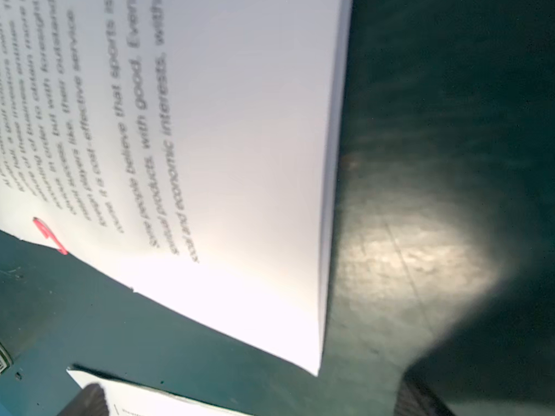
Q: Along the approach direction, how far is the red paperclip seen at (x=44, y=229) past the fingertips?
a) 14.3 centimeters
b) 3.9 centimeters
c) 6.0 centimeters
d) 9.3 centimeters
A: c
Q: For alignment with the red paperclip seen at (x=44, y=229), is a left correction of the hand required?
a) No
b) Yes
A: b
